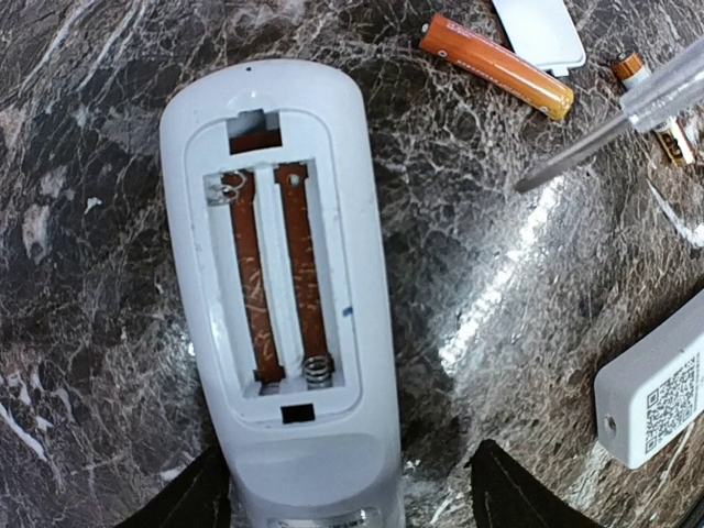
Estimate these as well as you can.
how far left-right is the orange battery at pixel (497, 67) relative to the hand
Tell me briefly.
Answer:
I'd say 3.6 cm right.
TCP to the white remote at pixel (276, 331), side/vertical/depth components? Tell me briefly.
Answer:
Looks like 1.6 cm left, 4.4 cm up and 0.1 cm forward.
How far should the end effector advance along its axis to be level with the orange battery at pixel (497, 67)? Tell me briefly.
Answer:
3.1 cm in the pointing direction.
quick one: wrist camera frame, up or down for the fingers to point at the orange battery at pixel (497, 67)
Tell me briefly.
Answer:
Direction: up.
